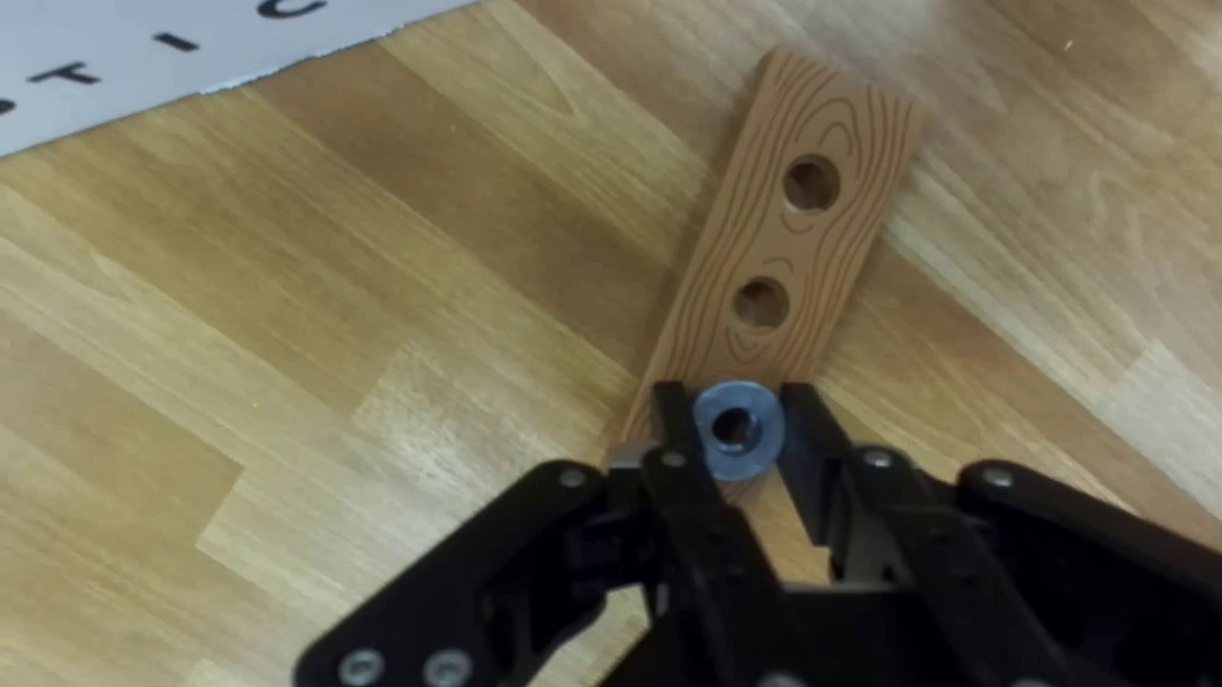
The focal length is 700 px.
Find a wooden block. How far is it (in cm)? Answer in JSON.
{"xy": [829, 135], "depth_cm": 16.7}
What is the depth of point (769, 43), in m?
0.167
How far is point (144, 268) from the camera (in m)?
0.170
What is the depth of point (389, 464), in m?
0.182
